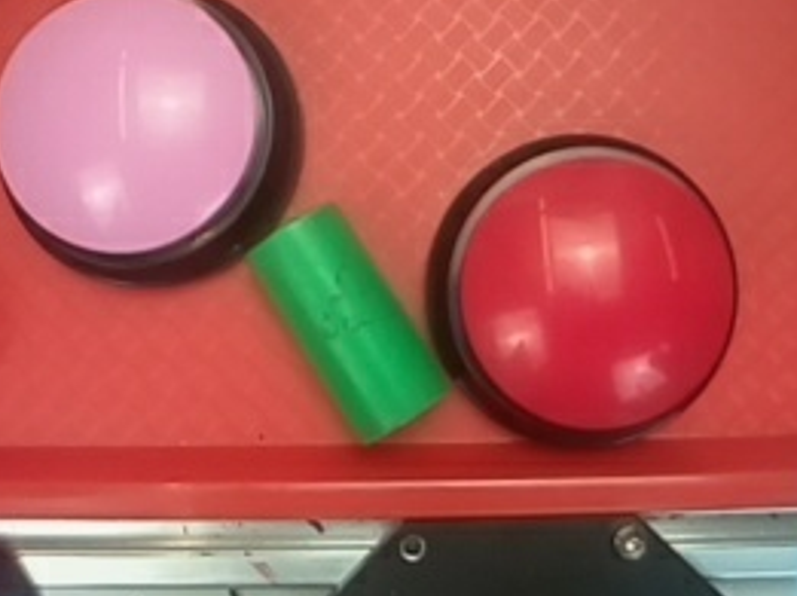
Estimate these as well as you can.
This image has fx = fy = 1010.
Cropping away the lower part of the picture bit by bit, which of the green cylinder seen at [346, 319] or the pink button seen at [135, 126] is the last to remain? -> the pink button
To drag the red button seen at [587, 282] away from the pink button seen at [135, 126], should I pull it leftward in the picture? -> no
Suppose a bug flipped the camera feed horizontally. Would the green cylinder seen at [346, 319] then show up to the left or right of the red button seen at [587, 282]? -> right
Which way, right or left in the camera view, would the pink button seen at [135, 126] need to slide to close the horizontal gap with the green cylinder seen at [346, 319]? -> right
